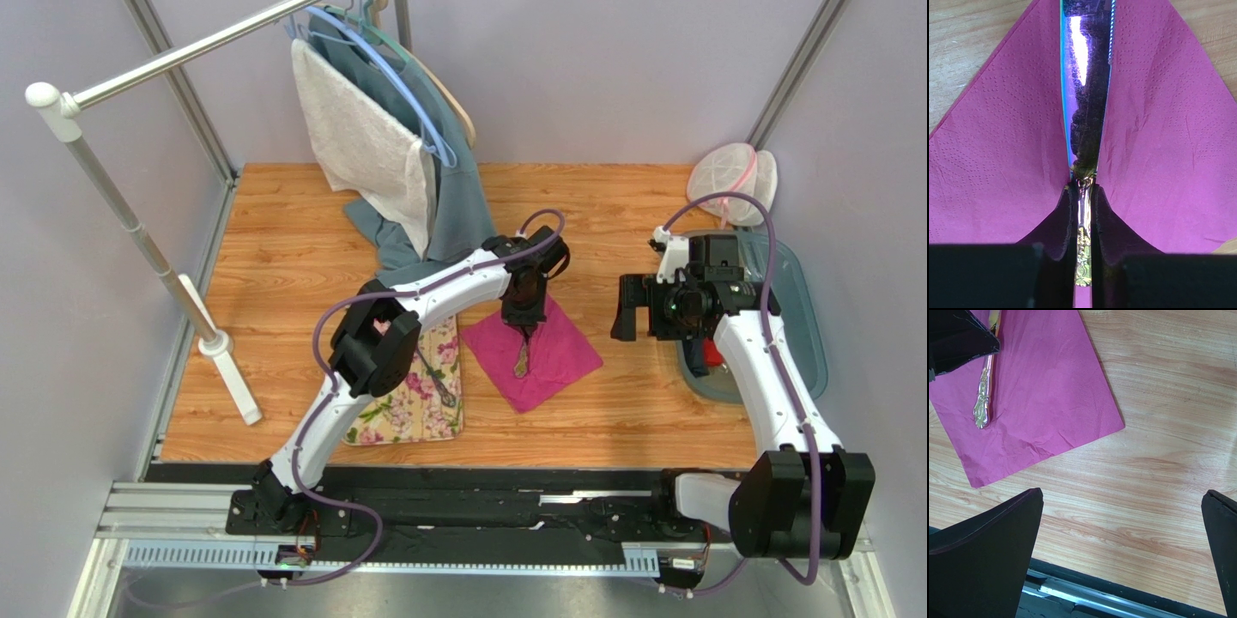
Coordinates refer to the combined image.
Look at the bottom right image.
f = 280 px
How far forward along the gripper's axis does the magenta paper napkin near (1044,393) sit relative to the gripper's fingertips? I'd say 5.8 in.
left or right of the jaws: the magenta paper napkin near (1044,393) Should be left.
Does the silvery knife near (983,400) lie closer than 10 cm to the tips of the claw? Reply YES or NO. NO
